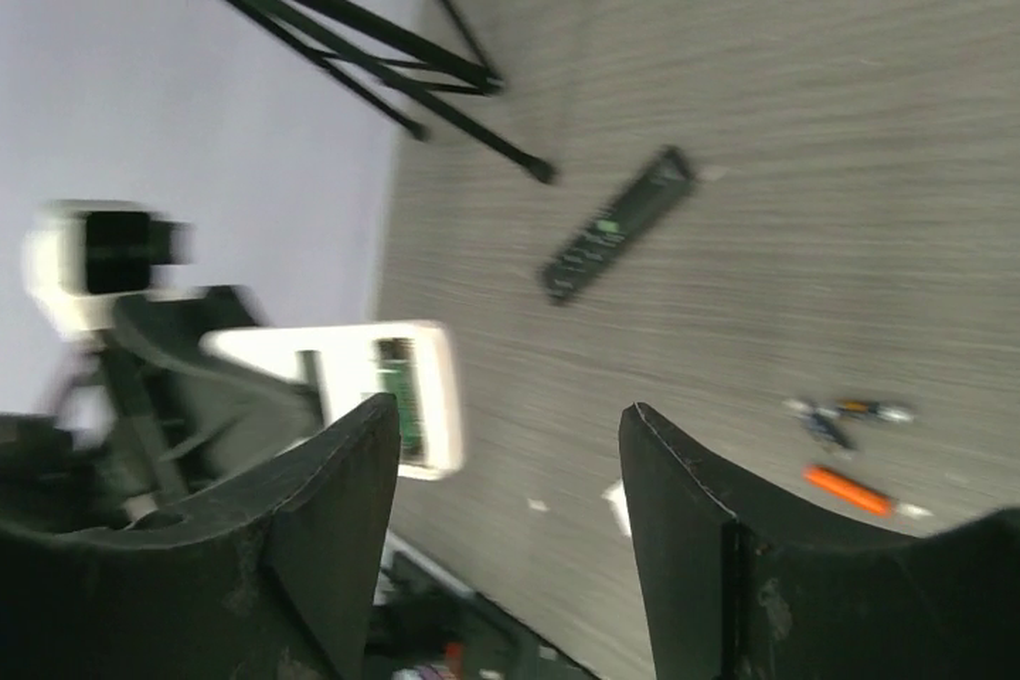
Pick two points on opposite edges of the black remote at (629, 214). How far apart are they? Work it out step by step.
Physical span: about 14.9 cm
Edges: (548, 293), (686, 161)
Span in the image = sqrt((686 - 548)^2 + (293 - 161)^2) = 191 px
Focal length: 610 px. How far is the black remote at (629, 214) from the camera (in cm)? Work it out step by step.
Distance = focal length * physical span / span in the image = 610 * 14.9 / 191 = 47.6 cm
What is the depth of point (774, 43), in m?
0.396
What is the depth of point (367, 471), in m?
0.116
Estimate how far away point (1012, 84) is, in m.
0.304
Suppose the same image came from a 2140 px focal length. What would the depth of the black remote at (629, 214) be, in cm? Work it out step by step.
Distance = focal length * physical span / span in the image = 2140 * 14.9 / 191 = 166.9 cm
